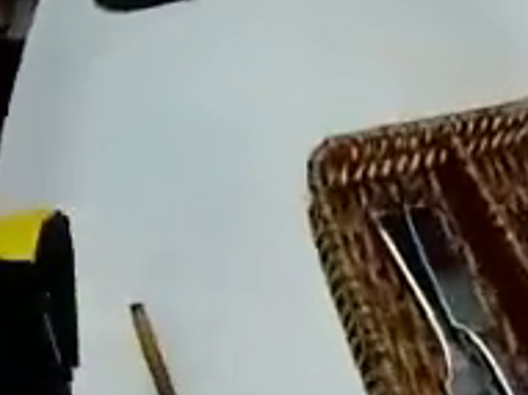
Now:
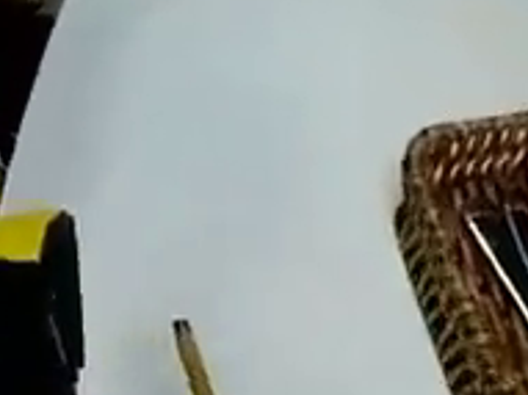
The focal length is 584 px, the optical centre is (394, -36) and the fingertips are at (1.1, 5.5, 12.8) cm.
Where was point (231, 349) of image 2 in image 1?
[179, 324]
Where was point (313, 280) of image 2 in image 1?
[241, 267]
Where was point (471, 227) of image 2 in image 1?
[374, 222]
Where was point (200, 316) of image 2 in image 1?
[151, 300]
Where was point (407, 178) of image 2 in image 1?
[311, 179]
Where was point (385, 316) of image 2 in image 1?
[296, 295]
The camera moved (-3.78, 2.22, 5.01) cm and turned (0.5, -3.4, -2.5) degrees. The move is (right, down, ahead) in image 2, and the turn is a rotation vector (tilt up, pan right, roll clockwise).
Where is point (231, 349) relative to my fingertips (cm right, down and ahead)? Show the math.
Same point in image 1: (179, 324)
Lens distortion: too large to triangulate
Depth by eye ≈ 19.9 cm
Right of the camera ≈ -6.9 cm
Down from the camera ≈ 16.2 cm
From the fingertips = (right, down, depth) - fingertips = (-6.9, 16.2, 19.9) - (1.1, 5.5, 12.8) = (-8.0, 10.7, 7.1) cm
Between the fingers? no
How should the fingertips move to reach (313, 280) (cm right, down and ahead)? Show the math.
Same point in image 1: (241, 267)
Lens distortion: too large to triangulate
Depth by eye ≈ 23.8 cm
Right of the camera ≈ -3.7 cm
Down from the camera ≈ 14.5 cm
From the fingertips = (right, down, depth) - fingertips = (-3.7, 14.5, 23.8) - (1.1, 5.5, 12.8) = (-4.8, 9.0, 11.0) cm
Between the fingers? no
